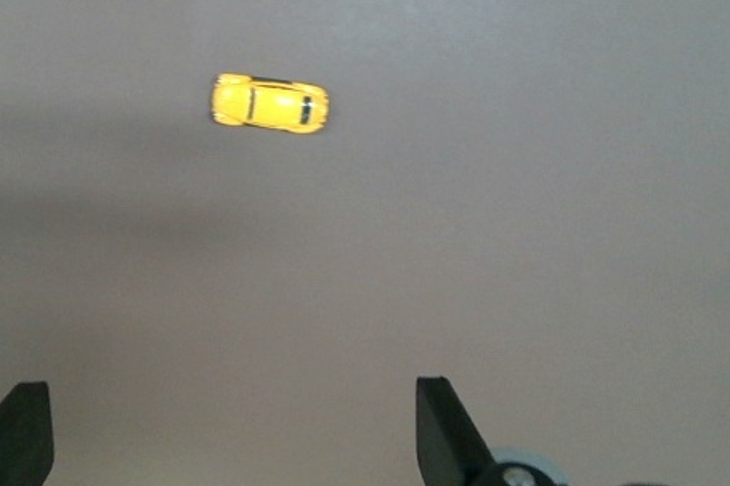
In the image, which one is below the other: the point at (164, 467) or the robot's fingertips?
The point at (164, 467)
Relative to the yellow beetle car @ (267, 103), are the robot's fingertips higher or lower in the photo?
Lower
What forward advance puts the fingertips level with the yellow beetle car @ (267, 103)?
Approx. 15.6 in
